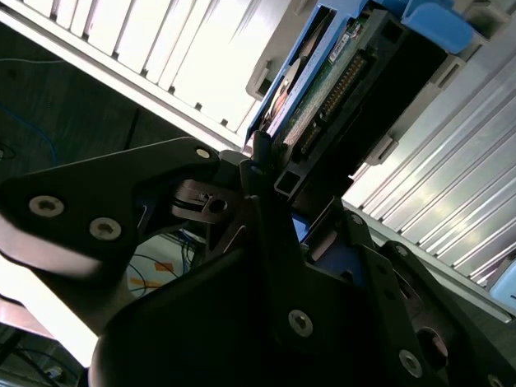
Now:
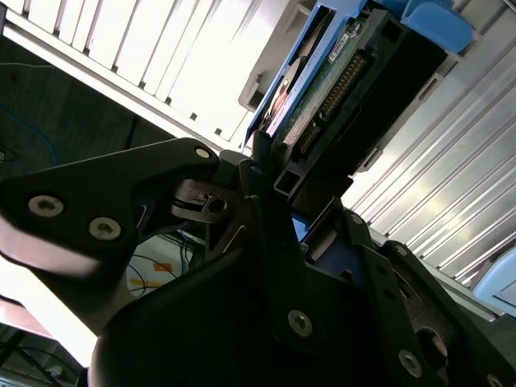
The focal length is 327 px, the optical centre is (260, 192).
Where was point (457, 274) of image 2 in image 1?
[472, 273]
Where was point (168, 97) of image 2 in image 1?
[171, 86]
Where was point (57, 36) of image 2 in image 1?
[54, 20]
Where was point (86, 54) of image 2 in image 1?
[85, 40]
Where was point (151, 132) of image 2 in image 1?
[152, 130]
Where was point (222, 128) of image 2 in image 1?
[228, 119]
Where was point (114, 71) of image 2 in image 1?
[115, 58]
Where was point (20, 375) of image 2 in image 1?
[17, 376]
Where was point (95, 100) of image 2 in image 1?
[95, 97]
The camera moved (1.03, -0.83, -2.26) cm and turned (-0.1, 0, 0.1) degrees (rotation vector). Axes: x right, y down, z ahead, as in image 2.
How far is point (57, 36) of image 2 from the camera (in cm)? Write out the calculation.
Same point in image 1: (54, 20)
Lens distortion: small
With the camera's turn undone = (54, 20) rotated by (0.1, 0, -0.1) degrees = (54, 20)
Parallax in y = 20 − 36 = -16 px
Pixels from centre = 20 − 192 = -172 px
Depth = (focal length × move down − pixels from centre × move ahead) ÷ parallax = (327 × (-0.83) − (-172) × (-2.26)) ÷ (-16) = (-271.41 − 388.72) ÷ (-16) = -660.13 ÷ (-16) = 41.3 cm
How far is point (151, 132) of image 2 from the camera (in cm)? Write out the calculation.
Same point in image 1: (152, 130)
Lens distortion: small
With the camera's turn undone = (152, 130) rotated by (0.1, 0, -0.1) degrees = (152, 130)
Parallax in y = 130 − 132 = -2 px, too small to triangulate
Depth by eye ≈ 136.0 cm
